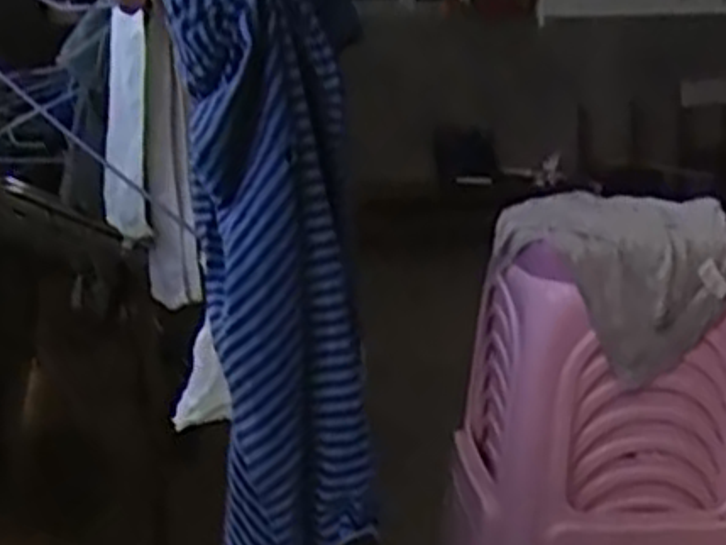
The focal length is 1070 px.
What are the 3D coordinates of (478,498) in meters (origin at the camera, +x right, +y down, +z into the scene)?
(0.165, 0.327, 1.579)

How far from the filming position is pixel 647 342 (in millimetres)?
1387

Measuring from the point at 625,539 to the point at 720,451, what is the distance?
0.537ft

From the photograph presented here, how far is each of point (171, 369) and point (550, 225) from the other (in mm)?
654

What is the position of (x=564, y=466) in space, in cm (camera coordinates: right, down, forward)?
(26.0, 25.1, 142.5)

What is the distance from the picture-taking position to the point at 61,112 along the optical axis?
1.317 metres

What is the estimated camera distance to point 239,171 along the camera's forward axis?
0.561 metres

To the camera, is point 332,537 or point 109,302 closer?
point 332,537

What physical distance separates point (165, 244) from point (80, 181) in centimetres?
15.8

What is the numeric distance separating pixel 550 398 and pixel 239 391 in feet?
3.000

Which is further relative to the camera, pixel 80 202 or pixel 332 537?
pixel 80 202

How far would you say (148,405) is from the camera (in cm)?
169.8

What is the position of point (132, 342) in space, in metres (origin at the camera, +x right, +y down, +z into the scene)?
(-0.357, 0.109, 1.647)

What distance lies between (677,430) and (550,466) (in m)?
0.165

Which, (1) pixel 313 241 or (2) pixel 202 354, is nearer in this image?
(1) pixel 313 241

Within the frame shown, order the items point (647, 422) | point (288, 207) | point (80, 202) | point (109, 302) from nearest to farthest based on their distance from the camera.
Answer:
1. point (288, 207)
2. point (80, 202)
3. point (647, 422)
4. point (109, 302)

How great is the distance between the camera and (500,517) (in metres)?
1.466

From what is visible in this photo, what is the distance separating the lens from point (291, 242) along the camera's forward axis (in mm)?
562

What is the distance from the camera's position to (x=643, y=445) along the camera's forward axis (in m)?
1.407

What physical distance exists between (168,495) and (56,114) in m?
0.707

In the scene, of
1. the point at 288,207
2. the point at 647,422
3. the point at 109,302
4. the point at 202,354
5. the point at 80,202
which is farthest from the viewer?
the point at 109,302

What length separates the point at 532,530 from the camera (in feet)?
4.681

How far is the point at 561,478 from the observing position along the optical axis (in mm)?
1426
